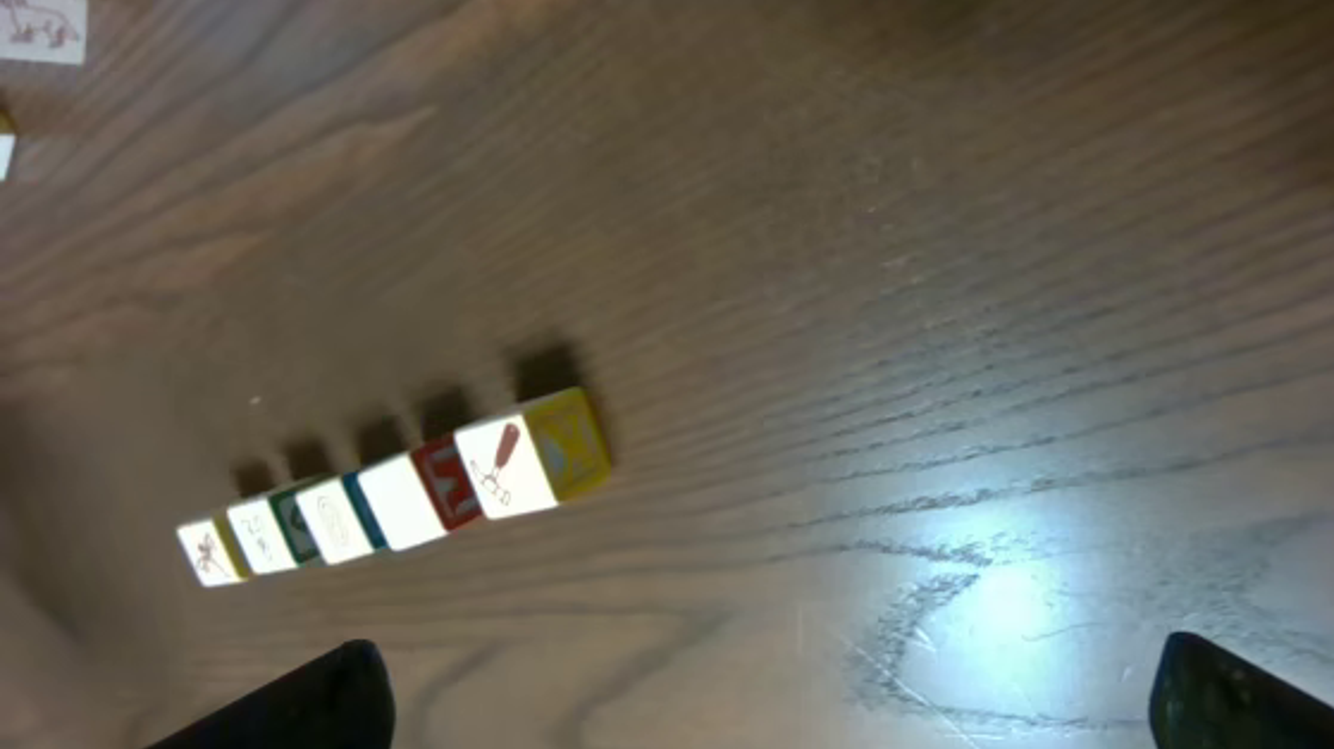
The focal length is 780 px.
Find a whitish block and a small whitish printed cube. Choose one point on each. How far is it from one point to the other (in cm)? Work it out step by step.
Whitish block: pixel (394, 492), depth ≈ 25.3 cm
Small whitish printed cube: pixel (215, 556), depth ≈ 31.6 cm
Gap across the image ≈ 10.9 cm
Depth gap = 31.6 - 25.3 = 6.3 cm
Total distance = √(gap across the image² + depth gap²) = √(10.9² + 6.3²) = 12.6 cm
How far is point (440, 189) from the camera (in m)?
0.246
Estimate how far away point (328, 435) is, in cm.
30.9
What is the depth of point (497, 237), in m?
0.242
